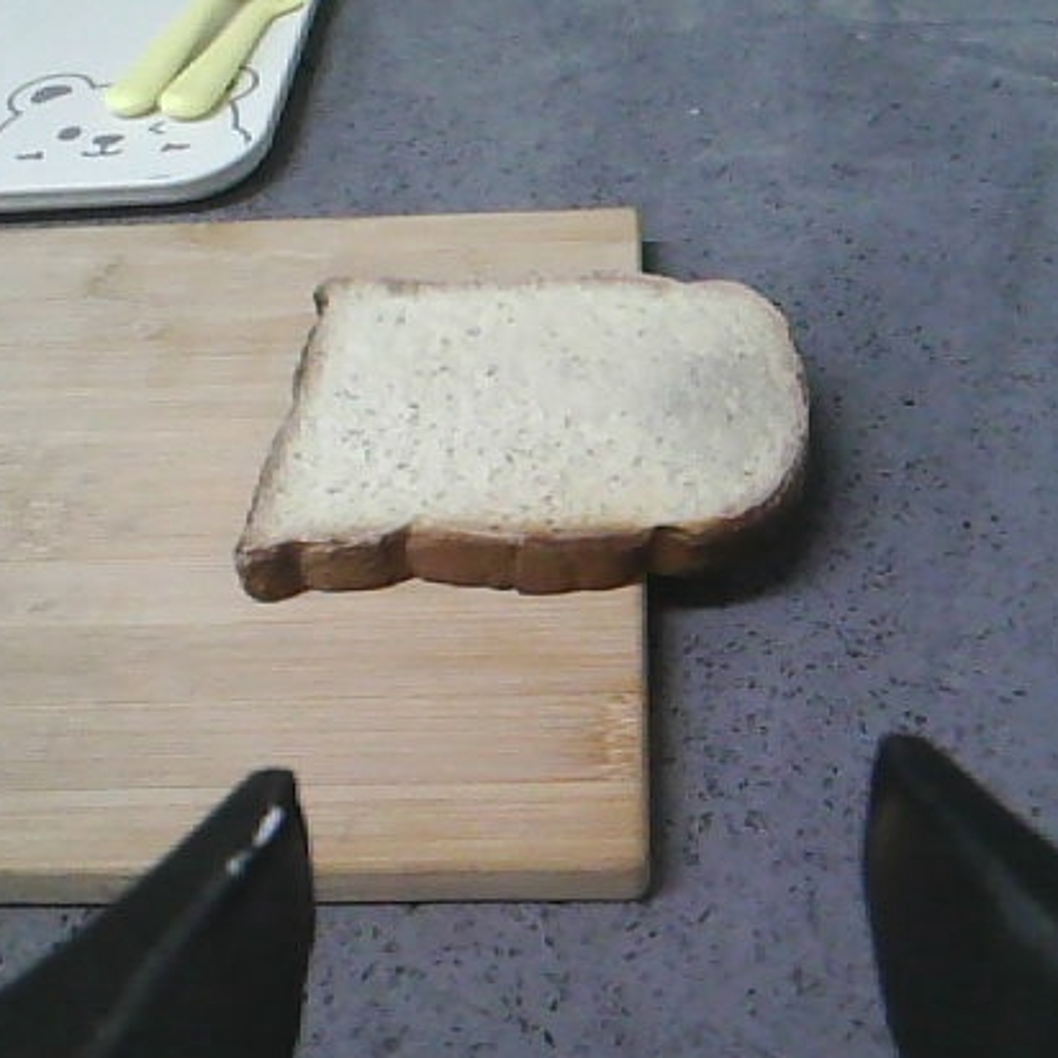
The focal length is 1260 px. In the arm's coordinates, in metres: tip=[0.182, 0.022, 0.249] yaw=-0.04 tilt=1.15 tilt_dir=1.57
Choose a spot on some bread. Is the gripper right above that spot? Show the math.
Bread: pixel (548, 435)
Spot straight below the gripper: below the picture
Error right in the picture ≈ -0.021 m
Error up in the picture ≈ 0.179 m
Picture right, in the arm's axes = (cos(yaw), sin(yaw)) = (cos(-0.04), sin(-0.04)) = (0.999, -0.040)
Picture up, in the arm's axes = (-sin(yaw), cos(yaw)) = (0.040, 0.999)
Move = error right × picture right + error up × picture up = -0.021 × (0.999, -0.040) + 0.179 × (0.040, 0.999) = (-0.014, 0.180) m
Target = tip + move = (0.182, 0.022) + (-0.014, 0.180) = (0.168, 0.202) m
Distance to move = √((-0.014)² + 0.180²) = 0.181 m
Lined up (within 0.02 m)? 0.181 ≥ 0.02, so no
